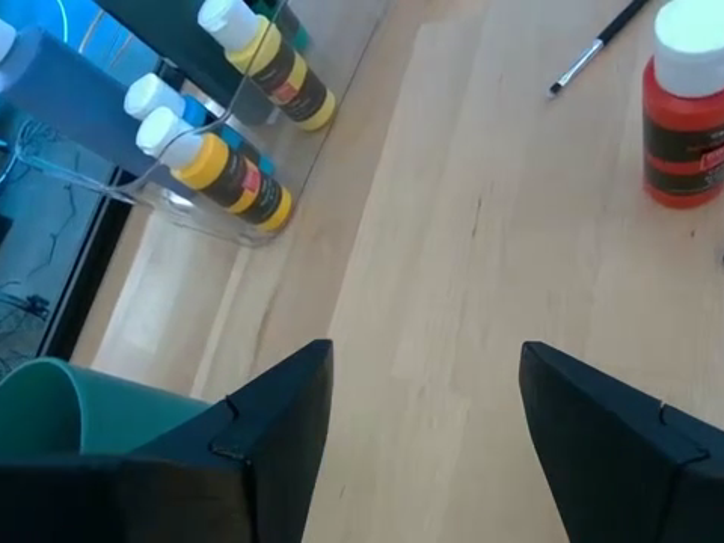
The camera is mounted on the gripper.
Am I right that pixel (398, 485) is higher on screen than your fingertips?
no

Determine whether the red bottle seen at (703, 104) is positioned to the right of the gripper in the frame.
yes

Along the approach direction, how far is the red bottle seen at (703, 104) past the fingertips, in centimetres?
7.3 centimetres

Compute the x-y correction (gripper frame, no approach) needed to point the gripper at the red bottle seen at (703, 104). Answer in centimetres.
right: 9.6 centimetres, up: 5.4 centimetres

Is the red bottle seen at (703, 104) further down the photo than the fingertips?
no

